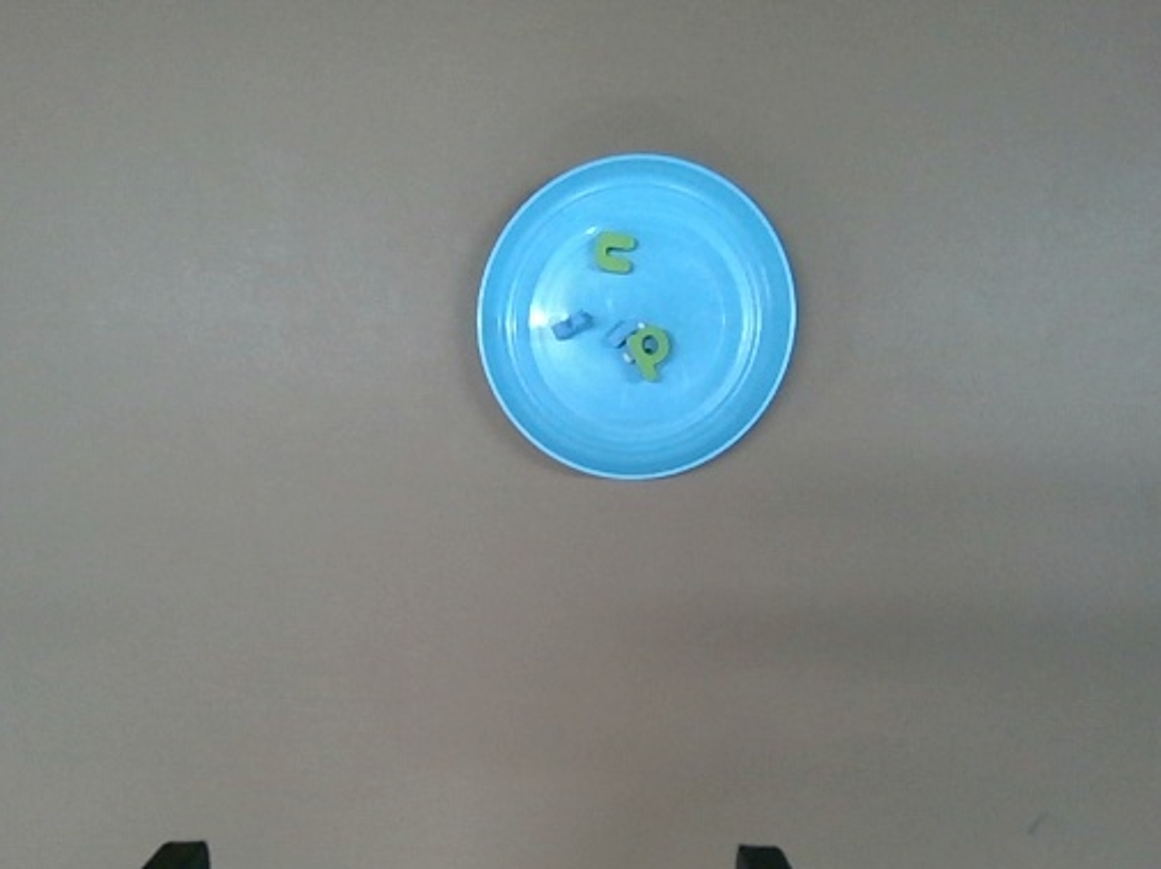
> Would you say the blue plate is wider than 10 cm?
Yes
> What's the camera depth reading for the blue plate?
About 56.7 cm
